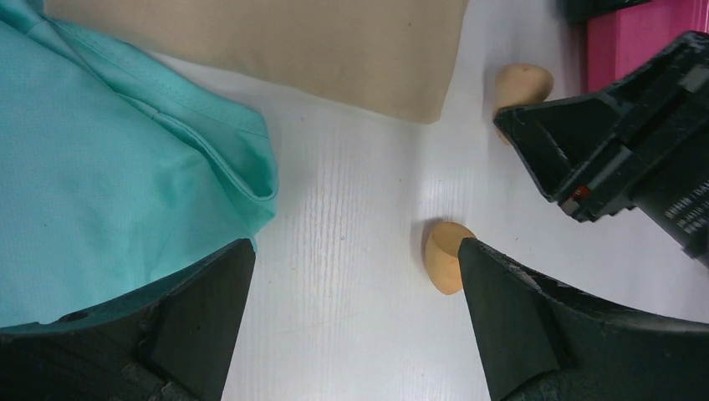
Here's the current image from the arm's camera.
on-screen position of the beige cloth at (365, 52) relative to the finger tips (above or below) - above
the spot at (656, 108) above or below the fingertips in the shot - above
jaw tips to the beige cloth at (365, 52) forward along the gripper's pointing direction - 5.3 inches
